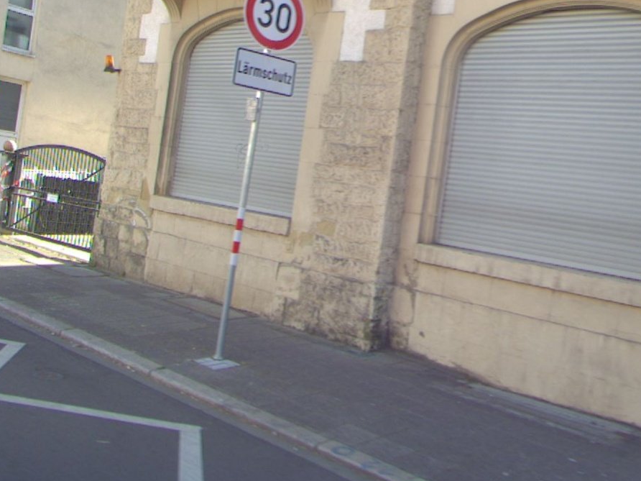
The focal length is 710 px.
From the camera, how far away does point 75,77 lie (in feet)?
57.2

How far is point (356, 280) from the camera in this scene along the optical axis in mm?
7341

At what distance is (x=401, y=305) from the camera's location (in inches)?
288

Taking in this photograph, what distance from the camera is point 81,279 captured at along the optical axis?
9.85m

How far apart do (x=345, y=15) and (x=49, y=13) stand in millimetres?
11546

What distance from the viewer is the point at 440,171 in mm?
7179

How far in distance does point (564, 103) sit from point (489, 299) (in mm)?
1904

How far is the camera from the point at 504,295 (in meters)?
6.51

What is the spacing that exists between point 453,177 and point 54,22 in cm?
1296

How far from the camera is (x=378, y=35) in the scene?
7.27 metres

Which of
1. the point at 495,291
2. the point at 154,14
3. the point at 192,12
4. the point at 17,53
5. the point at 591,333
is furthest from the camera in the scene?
the point at 17,53

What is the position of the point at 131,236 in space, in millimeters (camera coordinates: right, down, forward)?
(-2577, -77, 10134)

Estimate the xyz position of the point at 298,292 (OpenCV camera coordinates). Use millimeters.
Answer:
(-222, 537, 7861)

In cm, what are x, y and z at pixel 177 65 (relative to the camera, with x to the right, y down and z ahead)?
(-193, -230, 977)

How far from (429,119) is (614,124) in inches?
74.5

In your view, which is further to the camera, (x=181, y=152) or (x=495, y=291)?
(x=181, y=152)

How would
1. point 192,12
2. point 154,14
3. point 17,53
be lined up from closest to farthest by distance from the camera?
point 192,12 < point 154,14 < point 17,53

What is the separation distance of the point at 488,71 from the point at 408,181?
53.4 inches

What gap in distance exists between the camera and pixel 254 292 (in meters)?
8.38

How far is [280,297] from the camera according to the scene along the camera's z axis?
8041 mm

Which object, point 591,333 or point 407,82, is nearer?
point 591,333

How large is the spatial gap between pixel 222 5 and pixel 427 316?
4.73 meters

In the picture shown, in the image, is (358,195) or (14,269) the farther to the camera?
(14,269)
